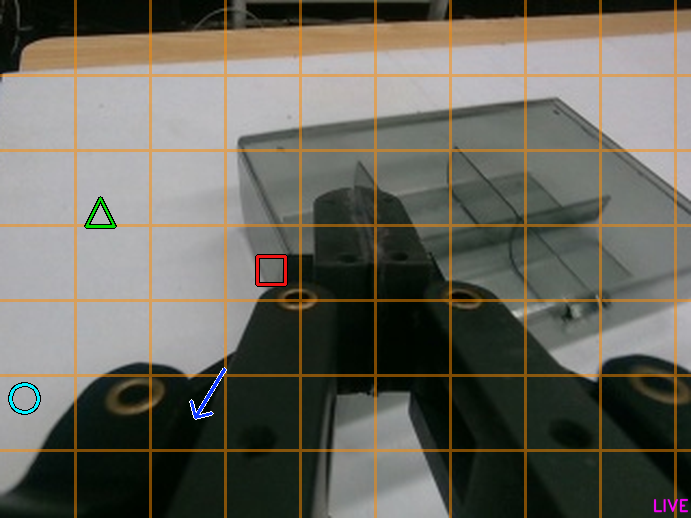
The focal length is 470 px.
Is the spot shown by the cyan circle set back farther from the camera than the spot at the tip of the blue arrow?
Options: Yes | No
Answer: Yes
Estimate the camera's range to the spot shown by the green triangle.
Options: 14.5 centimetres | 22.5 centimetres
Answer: 22.5 centimetres
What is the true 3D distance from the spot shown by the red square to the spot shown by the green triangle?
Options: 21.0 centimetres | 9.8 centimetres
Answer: 9.8 centimetres
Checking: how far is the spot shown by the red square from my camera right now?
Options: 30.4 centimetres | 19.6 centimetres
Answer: 19.6 centimetres
